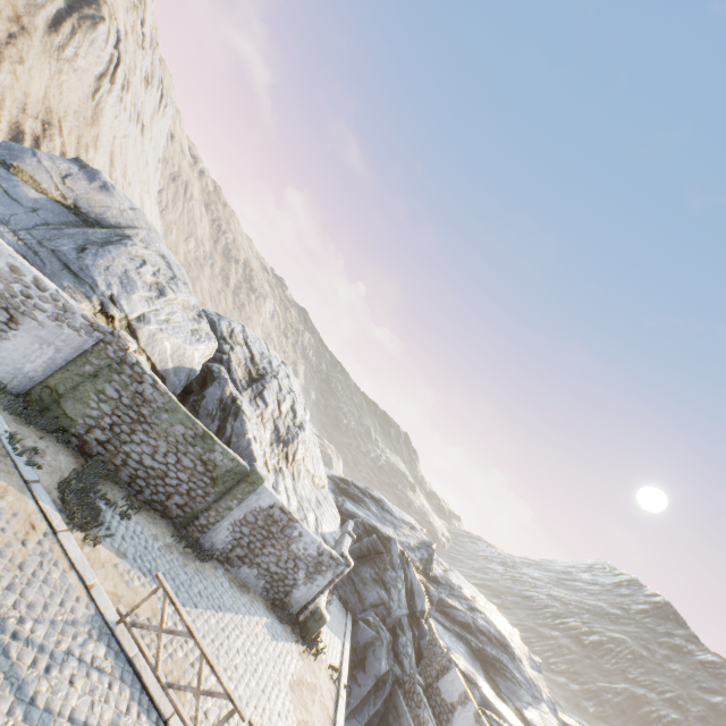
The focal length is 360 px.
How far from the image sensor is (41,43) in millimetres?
24172

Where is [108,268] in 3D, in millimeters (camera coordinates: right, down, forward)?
(-8622, -3207, 12289)

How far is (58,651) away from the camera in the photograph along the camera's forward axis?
21.3 feet

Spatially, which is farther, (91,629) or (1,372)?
(1,372)

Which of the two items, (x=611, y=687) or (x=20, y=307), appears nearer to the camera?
(x=20, y=307)

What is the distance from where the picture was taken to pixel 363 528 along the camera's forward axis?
2698cm

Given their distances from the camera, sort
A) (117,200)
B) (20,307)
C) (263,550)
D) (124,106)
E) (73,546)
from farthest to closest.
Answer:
1. (124,106)
2. (117,200)
3. (263,550)
4. (20,307)
5. (73,546)

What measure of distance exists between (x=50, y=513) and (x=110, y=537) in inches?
66.2

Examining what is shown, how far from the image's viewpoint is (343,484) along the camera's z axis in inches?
1400

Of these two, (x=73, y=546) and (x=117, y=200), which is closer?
(x=73, y=546)

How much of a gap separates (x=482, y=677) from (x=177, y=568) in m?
25.6

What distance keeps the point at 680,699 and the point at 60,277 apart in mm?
125119

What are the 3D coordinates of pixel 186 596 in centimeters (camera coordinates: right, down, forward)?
(-508, 671, 1045)

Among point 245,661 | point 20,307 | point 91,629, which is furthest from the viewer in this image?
point 245,661

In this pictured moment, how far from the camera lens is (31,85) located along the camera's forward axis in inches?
909

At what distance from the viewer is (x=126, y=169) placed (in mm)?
35344

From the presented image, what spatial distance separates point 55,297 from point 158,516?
24.3 ft

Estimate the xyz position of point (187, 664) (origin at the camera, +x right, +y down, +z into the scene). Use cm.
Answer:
(-422, 725, 874)

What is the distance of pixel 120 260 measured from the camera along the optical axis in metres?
12.9

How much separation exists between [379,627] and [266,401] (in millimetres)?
14498

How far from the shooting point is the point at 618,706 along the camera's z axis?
73.9 metres

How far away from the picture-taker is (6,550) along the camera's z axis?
22.9ft

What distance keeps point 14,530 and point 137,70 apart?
4948 cm
